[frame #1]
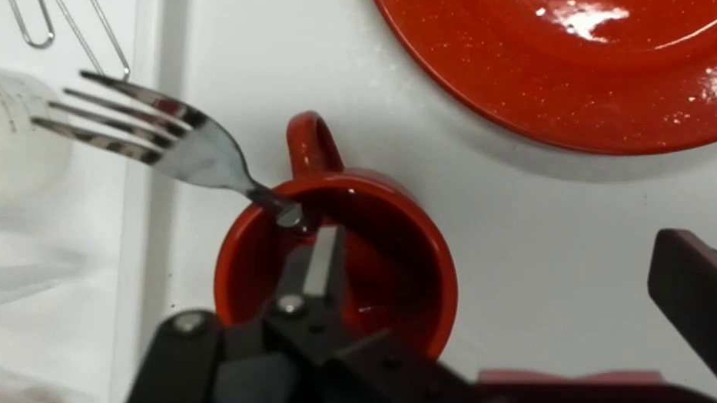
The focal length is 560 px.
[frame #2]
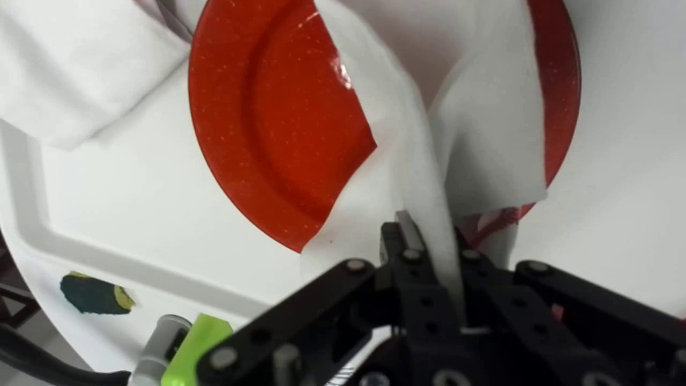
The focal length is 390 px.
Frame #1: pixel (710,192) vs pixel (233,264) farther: pixel (710,192)
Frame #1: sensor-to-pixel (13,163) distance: 25.3 cm
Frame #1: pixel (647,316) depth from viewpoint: 28.5 cm
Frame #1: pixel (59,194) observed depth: 30.7 cm
